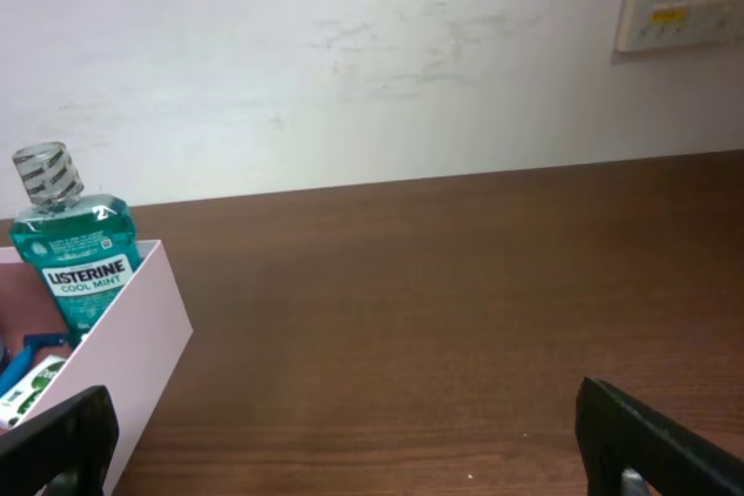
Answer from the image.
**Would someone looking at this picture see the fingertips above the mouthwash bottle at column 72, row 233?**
No.

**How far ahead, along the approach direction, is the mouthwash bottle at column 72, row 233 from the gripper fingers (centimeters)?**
It's 20.2 cm.

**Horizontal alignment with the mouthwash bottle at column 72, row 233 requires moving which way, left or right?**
The answer is left.

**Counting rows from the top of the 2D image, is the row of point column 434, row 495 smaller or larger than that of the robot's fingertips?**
The row number is larger for point column 434, row 495.

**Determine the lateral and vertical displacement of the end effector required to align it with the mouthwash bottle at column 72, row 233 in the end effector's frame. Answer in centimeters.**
The gripper should go 17.4 cm to the left and 4.5 cm down.

